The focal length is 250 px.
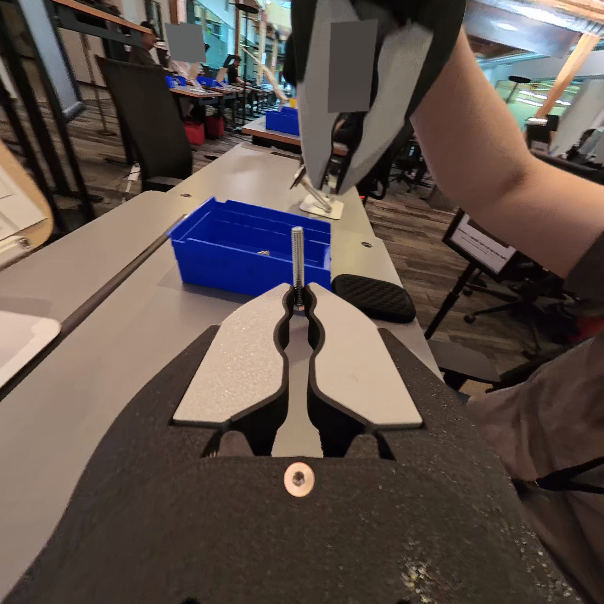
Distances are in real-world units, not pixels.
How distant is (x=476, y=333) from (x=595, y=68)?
268.74 inches

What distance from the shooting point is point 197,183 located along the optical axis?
1007 millimetres

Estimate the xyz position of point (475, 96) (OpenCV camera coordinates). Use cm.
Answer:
(17.3, -20.5, 25.3)

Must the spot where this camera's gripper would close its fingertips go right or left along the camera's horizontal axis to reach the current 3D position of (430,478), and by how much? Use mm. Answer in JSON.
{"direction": "right", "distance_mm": 26}

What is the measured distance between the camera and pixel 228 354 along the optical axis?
8.3cm

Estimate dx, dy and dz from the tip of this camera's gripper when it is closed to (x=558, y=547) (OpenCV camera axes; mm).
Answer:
(301, 296, 153)

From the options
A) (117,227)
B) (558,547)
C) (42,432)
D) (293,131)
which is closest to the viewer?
(42,432)

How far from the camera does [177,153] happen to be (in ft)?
4.50

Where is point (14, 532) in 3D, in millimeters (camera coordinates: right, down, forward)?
(-237, 190, 209)

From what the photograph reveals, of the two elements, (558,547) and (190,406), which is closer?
(190,406)

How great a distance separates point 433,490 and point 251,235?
623 mm

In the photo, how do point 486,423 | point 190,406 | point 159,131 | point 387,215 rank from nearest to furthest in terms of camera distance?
1. point 190,406
2. point 486,423
3. point 159,131
4. point 387,215

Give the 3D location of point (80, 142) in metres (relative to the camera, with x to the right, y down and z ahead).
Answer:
(-2.801, -2.015, 3.198)

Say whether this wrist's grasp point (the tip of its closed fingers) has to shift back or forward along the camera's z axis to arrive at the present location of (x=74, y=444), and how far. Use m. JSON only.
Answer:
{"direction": "forward", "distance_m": 0.118}

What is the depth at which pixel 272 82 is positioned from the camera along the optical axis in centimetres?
196.9

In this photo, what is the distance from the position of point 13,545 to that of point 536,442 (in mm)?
573

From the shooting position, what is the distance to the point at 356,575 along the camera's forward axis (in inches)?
1.52

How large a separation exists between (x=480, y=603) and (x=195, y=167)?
3.96m

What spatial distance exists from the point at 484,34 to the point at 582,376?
6.88 metres

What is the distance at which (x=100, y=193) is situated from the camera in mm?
2247

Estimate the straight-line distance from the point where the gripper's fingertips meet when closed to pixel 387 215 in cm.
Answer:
356.6

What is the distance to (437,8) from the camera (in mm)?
133

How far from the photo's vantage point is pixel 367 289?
0.56 meters

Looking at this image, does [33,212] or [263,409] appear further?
[33,212]

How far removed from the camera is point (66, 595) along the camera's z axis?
0.04 meters

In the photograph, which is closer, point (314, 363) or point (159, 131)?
point (314, 363)

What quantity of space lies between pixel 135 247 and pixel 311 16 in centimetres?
55.2
